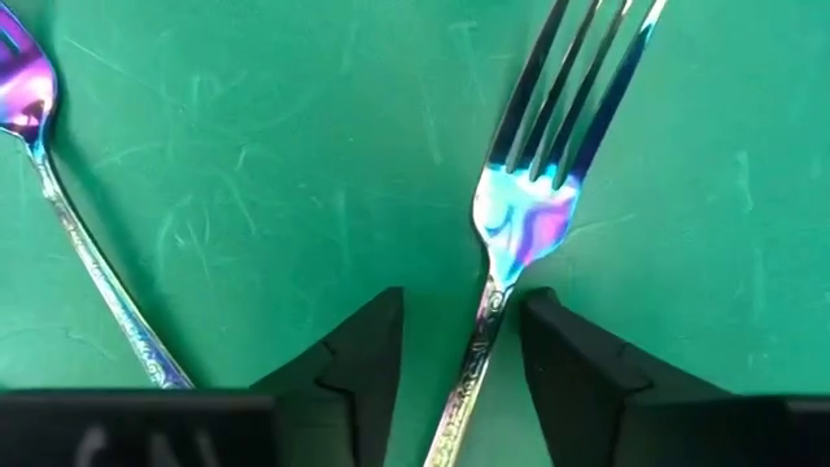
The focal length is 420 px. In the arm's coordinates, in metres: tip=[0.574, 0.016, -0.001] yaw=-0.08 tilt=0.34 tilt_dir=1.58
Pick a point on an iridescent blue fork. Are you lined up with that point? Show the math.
Iridescent blue fork: at (532, 222)
Where the gripper would land: (462, 308)
Offset right in the picture ≈ 0.014 m
Offset up in the picture ≈ 0.022 m
Picture right, in the arm's axes = (cos(yaw), sin(yaw)) = (cos(-0.08), sin(-0.08)) = (0.997, -0.080)
Picture up, in the arm's axes = (-sin(yaw), cos(yaw)) = (0.080, 0.997)
Move = offset right × picture right + offset up × picture up = 0.014 × (0.997, -0.080) + 0.022 × (0.080, 0.997) = (0.016, 0.021) m
Goal = tip + move = (0.574, 0.016) + (0.016, 0.021) = (0.590, 0.037) m
Distance to move = √(0.016² + 0.021²) = 0.026 m
Lined up (within 0.02 m)? 0.026 ≥ 0.02, so no
